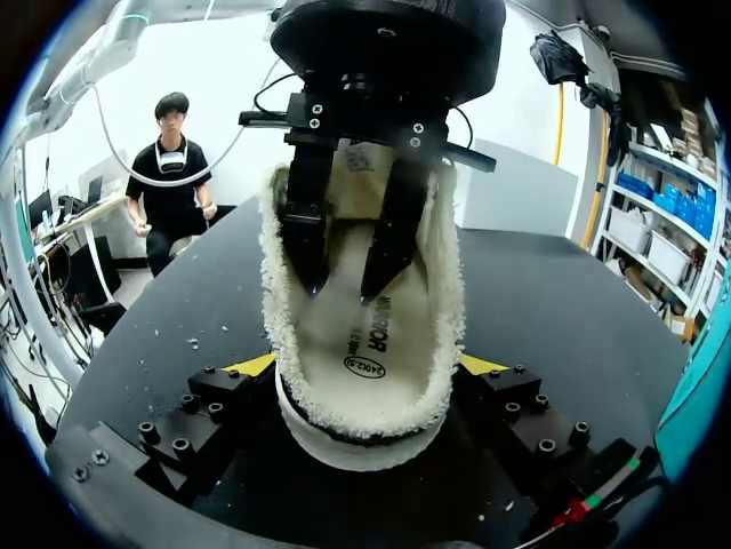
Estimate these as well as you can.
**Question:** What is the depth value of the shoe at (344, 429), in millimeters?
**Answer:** I'd say 57 mm.

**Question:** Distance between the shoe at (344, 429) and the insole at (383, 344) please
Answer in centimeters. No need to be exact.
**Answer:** Looks like 5 cm.

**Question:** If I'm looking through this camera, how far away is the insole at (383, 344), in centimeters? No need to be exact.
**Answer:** It's about 11 cm away.

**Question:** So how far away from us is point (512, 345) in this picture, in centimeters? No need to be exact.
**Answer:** Point (512, 345) sits about 14 cm away.

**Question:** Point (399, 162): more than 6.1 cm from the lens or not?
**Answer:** yep

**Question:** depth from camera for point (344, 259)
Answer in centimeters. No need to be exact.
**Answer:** 16 cm or so.

